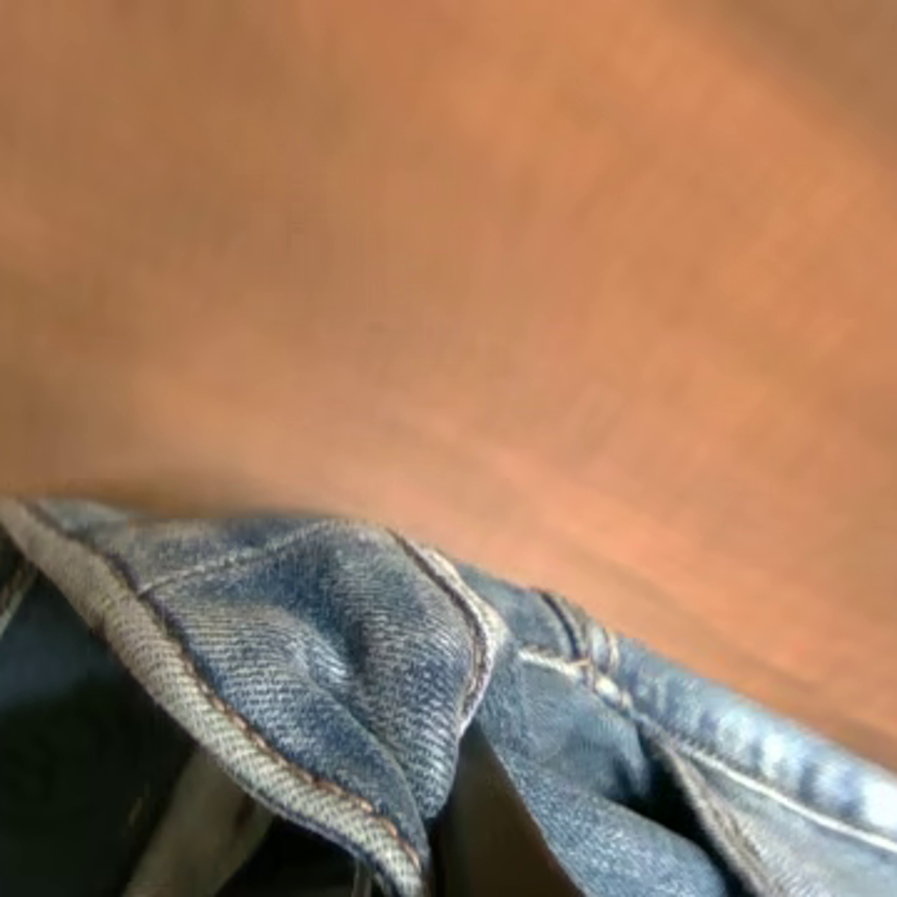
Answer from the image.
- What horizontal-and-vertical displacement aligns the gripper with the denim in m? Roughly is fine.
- Right 0.06 m; down 0.06 m.
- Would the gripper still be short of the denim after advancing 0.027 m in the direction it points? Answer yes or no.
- Yes.
